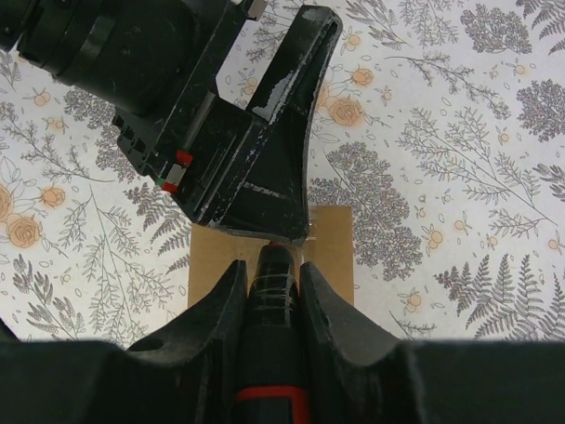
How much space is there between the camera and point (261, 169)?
0.619 feet

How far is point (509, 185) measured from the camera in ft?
1.227

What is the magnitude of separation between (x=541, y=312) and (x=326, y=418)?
0.362m

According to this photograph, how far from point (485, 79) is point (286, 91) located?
30.9cm

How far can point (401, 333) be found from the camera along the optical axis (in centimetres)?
34.8

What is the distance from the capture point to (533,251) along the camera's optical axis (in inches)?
14.37

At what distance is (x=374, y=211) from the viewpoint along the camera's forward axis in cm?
36.4

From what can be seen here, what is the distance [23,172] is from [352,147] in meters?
0.298

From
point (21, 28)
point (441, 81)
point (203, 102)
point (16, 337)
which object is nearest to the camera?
point (21, 28)

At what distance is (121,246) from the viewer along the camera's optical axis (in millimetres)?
349

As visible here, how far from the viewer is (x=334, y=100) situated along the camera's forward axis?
0.379 metres

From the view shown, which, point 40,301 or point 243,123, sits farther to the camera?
point 40,301

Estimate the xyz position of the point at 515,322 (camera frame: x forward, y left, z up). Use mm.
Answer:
(354, -206, -97)

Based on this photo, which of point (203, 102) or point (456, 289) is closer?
point (203, 102)

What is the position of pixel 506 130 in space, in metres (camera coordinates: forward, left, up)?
(0.382, -0.212, 0.077)

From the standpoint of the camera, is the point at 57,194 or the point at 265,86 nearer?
the point at 265,86

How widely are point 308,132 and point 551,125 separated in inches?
12.62

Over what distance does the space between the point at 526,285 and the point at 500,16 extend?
0.263 m

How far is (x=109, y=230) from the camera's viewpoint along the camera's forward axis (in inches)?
13.80

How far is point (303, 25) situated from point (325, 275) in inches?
5.31

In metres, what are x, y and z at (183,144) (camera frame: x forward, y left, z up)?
(0.177, 0.044, 0.030)

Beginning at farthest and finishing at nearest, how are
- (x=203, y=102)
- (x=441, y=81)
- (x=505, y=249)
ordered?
(x=441, y=81), (x=505, y=249), (x=203, y=102)

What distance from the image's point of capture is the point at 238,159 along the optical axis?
164 mm
